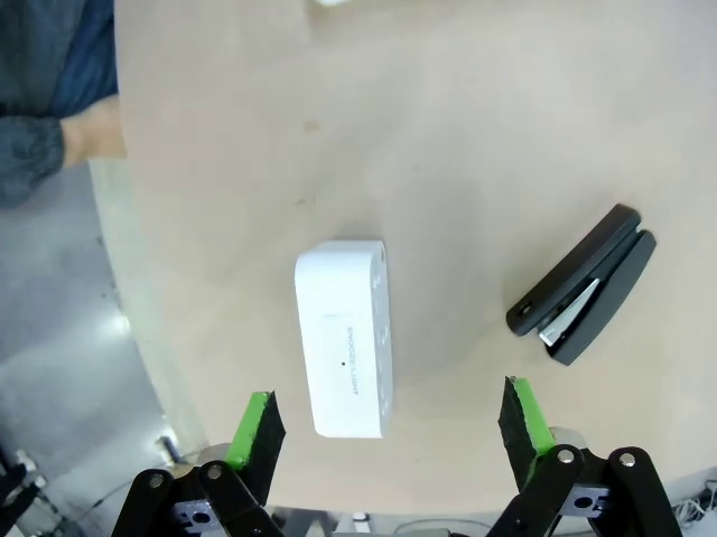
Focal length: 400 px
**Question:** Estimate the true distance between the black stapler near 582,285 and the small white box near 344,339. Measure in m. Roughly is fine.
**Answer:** approx. 0.16 meters

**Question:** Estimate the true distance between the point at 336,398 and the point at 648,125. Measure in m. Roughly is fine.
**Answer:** approx. 0.30 meters

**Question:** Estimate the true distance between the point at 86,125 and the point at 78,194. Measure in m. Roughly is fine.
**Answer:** approx. 1.28 meters

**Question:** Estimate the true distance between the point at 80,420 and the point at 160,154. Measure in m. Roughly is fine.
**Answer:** approx. 2.02 meters

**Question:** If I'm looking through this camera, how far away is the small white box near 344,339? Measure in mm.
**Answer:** approx. 247 millimeters

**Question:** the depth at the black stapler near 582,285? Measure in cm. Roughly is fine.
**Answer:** approx. 25 centimeters

